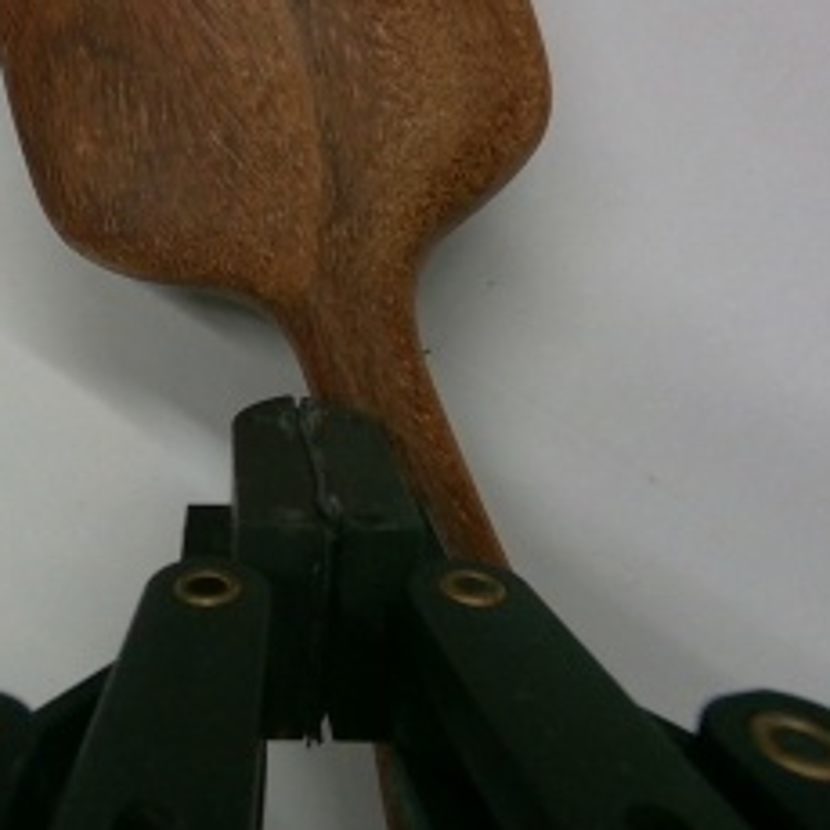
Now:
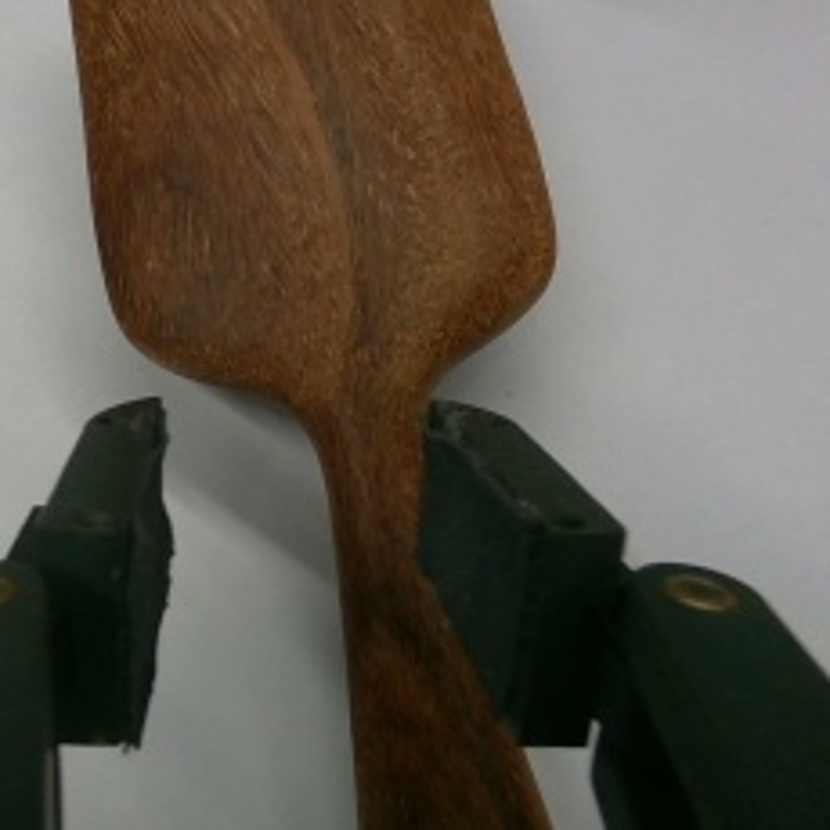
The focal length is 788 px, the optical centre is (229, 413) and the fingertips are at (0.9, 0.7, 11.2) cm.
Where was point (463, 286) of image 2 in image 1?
[450, 141]
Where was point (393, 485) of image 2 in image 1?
[385, 379]
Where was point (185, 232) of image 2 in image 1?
[118, 104]
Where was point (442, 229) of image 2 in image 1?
[420, 74]
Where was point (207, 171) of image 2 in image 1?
[136, 27]
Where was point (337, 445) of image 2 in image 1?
[317, 339]
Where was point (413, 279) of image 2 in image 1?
[390, 136]
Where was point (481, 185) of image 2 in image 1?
[462, 19]
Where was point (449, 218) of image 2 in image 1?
[427, 60]
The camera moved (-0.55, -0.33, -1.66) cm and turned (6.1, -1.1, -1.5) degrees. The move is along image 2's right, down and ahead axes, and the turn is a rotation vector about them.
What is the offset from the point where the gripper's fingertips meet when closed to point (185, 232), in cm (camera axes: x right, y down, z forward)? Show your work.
In image 1: (118, 104)
Lens distortion: small
With the camera's turn undone = (118, 104) rotated by (-6.1, 1.1, 1.5) degrees = (144, 195)
Disparity in x = 144 - 185 = -41 px
Pixels from centre = 144 - 229 = -85 px
Depth = (focal length * move right - pixels from centre * move ahead) / disparity = (788 * (-0.55) - (-85) * (-1.66)) / (-41) = (-433.4 - 141.1) / (-41) = -574.5 / (-41) = 14.0 cm
Right of the camera = (x - centre x) * depth / focal length = (185 - 229) * 14.0 / 788 = -0.8 cm
Down from the camera = (y - centre y) * depth / focal length = (232 - 413) * 14.0 / 788 = -3.2 cm
Offset = (right, down, depth) - fingertips = (-0.8, -3.2, 14.0) - (0.9, 0.7, 11.2) = (-1.7, -3.9, 2.8) cm
Between the fingers? no
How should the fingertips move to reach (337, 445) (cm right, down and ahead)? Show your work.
In image 1: (317, 339)
Lens distortion: small
With the camera's turn undone = (317, 339) rotated by (-6.1, 1.1, 1.5) degrees = (333, 426)
Disparity in y = 426 - 445 = -19 px
Pixels from centre = 426 - 413 = 13 px
Depth = (focal length * move down - pixels from centre * move ahead) / disparity = (788 * (-0.33) - 13 * (-1.66)) / (-19) = (-260.04 - (-21.58)) / (-19) = -238.46 / (-19) = 12.6 cm
Right of the camera = (x - centre x) * depth / focal length = (337 - 229) * 12.6 / 788 = 1.7 cm
Down from the camera = (y - centre y) * depth / focal length = (445 - 413) * 12.6 / 788 = 0.5 cm
Offset = (right, down, depth) - fingertips = (1.7, 0.5, 12.6) - (0.9, 0.7, 11.2) = (0.8, -0.2, 1.4) cm
Between the fingers? maybe
